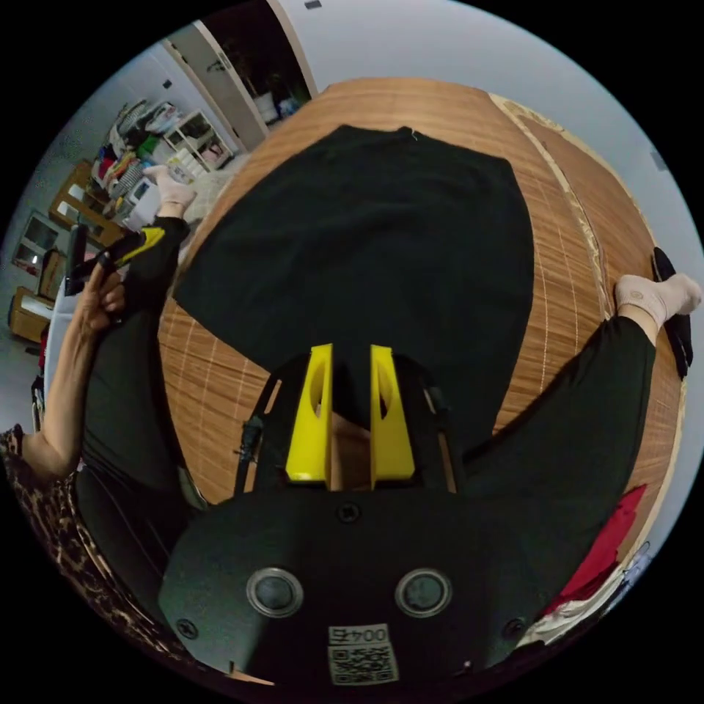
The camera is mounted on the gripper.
Q1. I'm trying to tell which is farther from the camera, point 245,367 or point 419,333.
A1. point 245,367

Q2. what's the real distance point 206,306 to point 272,198
A2. around 12.3 in

Q3. In the actual world, point 531,293 is how far from point 185,323?
A3. around 29.6 in

Q4. Compute the depth difference, point 272,198 minus point 466,412.
A4. around 4.6 in

Q5. How far back from point 531,293 is point 206,306 along the optical axis?
A5. around 4.4 in

Q6. What's the camera's distance to point 185,323?
A6. around 15.8 in

Q7. How far is point 245,367 from point 419,333?
A7. around 12.4 in

